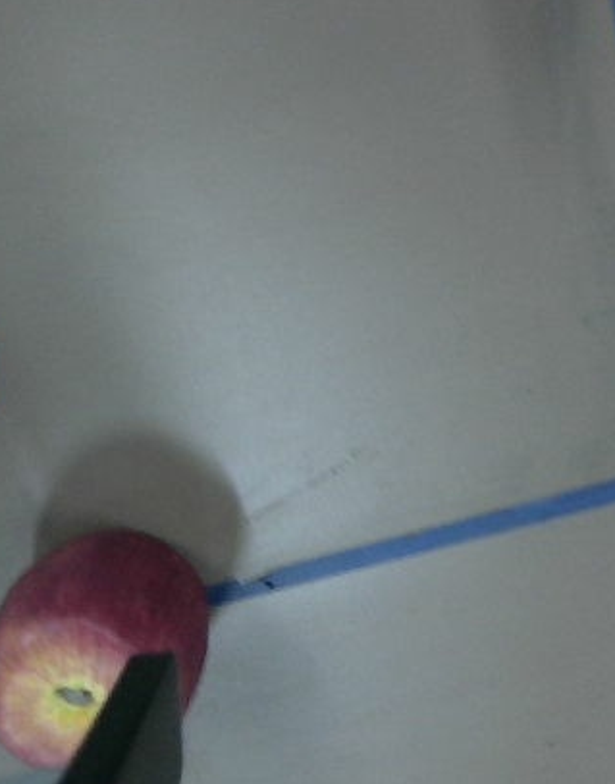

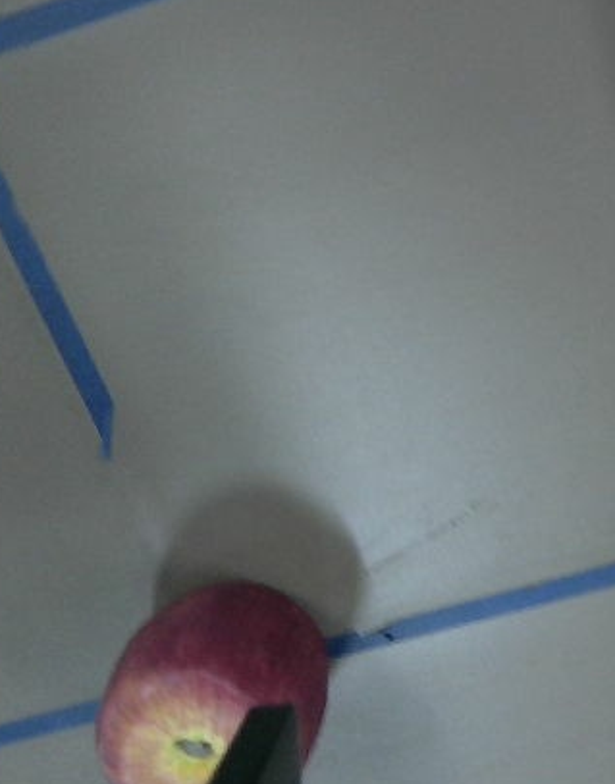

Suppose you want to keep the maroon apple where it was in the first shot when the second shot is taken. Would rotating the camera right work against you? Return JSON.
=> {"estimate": "no"}
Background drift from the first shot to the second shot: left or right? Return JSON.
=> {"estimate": "right"}
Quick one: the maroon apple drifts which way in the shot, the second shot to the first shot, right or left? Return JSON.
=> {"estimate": "left"}
